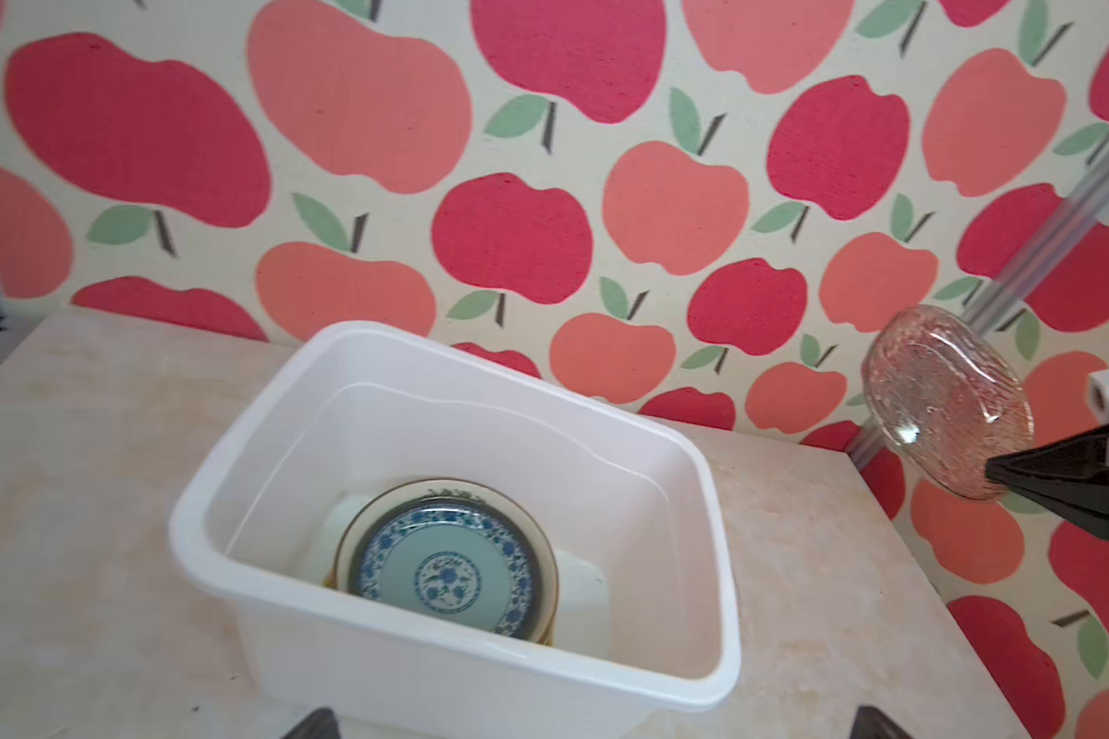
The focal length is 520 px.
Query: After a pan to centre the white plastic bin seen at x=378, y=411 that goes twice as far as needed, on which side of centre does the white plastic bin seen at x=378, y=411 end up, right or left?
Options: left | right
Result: right
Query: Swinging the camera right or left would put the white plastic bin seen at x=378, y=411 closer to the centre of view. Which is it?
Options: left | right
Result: left
